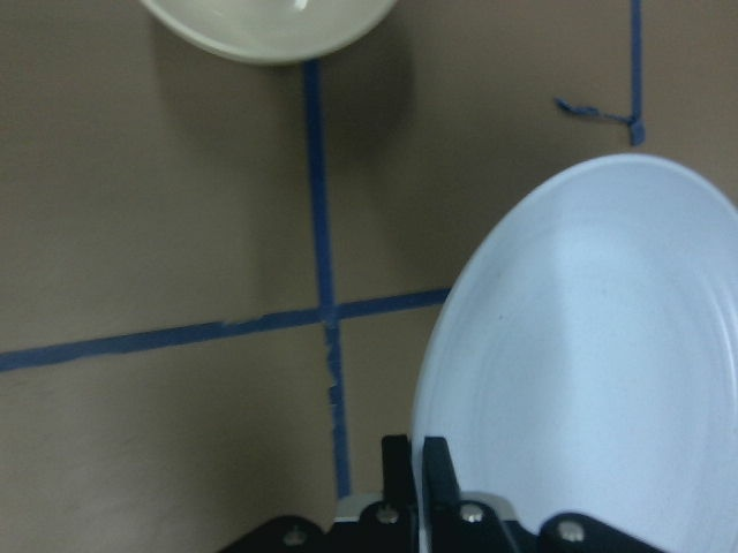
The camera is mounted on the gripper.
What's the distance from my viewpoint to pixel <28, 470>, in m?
0.288
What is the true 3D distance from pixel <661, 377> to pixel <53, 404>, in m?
0.306
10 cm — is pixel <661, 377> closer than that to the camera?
no
